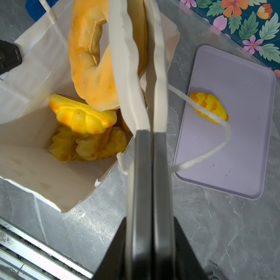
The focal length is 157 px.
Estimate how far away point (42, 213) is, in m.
0.364
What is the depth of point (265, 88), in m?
0.495
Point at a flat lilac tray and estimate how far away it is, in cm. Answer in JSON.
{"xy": [241, 145], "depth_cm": 45.8}
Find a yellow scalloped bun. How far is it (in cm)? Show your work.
Location: (81, 117)
Edges: (50, 108), (111, 126)
Size in the image = √((111 - 50)² + (126 - 108)²) = 64 px
Actual size ≈ 8.7 cm
Depth = focal length × actual size / size in the image = 157 × 8.7 / 64 = 21.3 cm
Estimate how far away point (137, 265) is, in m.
0.056
